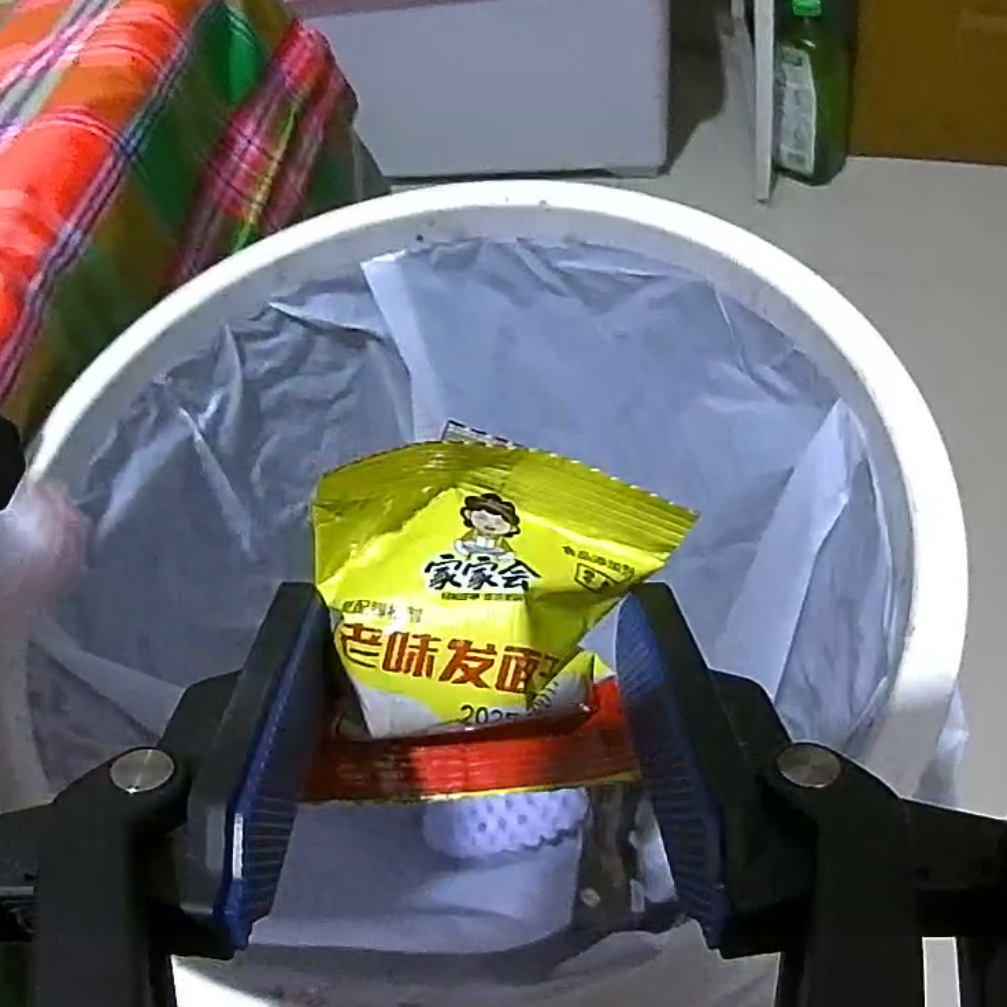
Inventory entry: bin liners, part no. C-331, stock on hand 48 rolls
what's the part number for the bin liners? The part number for the bin liners is C-331.
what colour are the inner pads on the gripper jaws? The inner pads are blue.
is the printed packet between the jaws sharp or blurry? Sharp
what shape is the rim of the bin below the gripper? Round
Would the yellow snack packet at column 488, row 596 go between two walls 3.8 centimeters apart? nope
